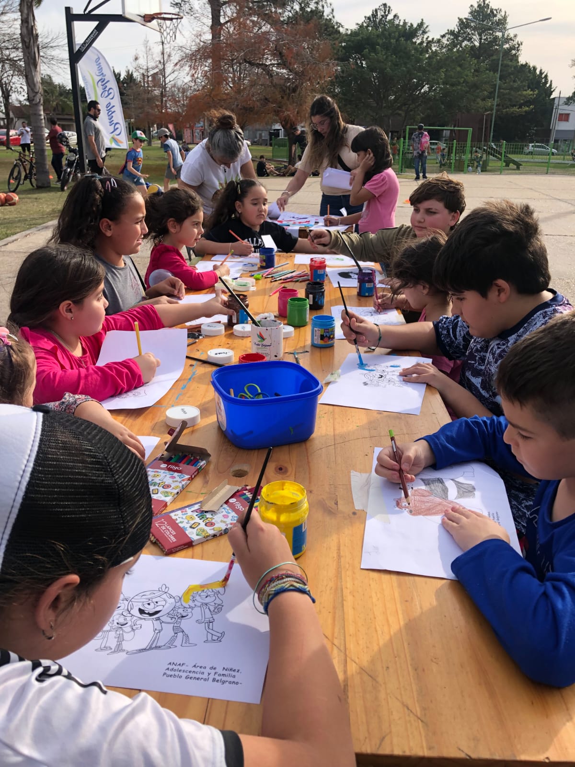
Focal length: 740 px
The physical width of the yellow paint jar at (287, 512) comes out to 6.2 cm.
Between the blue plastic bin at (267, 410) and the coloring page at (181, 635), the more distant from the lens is the blue plastic bin.
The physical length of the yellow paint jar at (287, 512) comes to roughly 10.0 cm.
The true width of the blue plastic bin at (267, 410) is 17.1 cm.
